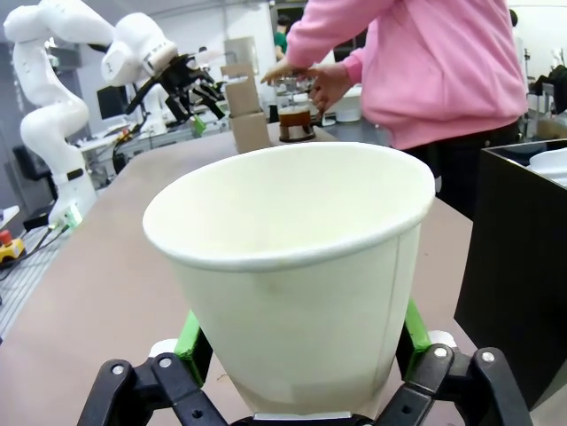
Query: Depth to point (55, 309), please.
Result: Approximately 32.0 cm.
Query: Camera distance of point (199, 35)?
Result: Approximately 559.8 cm.
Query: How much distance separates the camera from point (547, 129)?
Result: Approximately 325.7 cm.
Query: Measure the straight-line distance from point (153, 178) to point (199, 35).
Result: Approximately 617.8 cm.
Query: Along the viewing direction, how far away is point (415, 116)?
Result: Approximately 49.5 cm.
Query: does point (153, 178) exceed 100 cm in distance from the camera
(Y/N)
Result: N.
